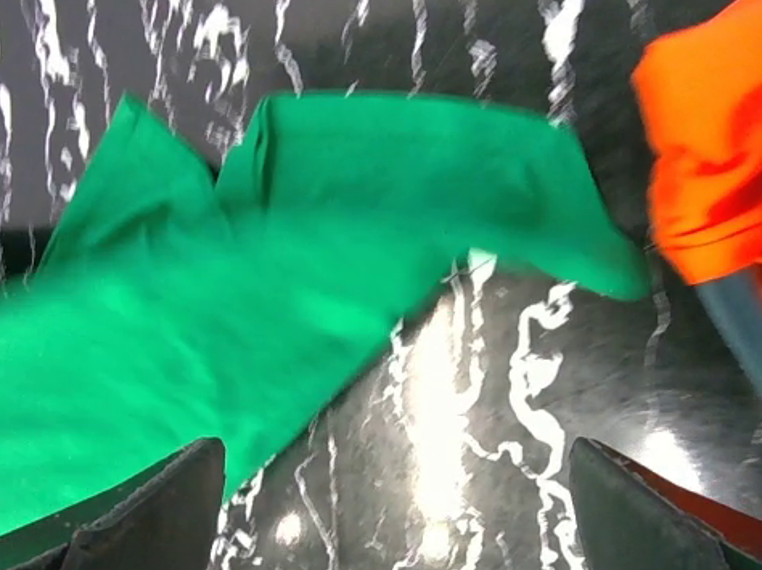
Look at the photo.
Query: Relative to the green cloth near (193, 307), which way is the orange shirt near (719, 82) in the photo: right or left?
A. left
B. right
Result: B
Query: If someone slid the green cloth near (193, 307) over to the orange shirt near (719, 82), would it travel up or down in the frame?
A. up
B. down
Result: A
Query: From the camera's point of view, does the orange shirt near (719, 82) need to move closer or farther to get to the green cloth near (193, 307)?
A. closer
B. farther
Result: B
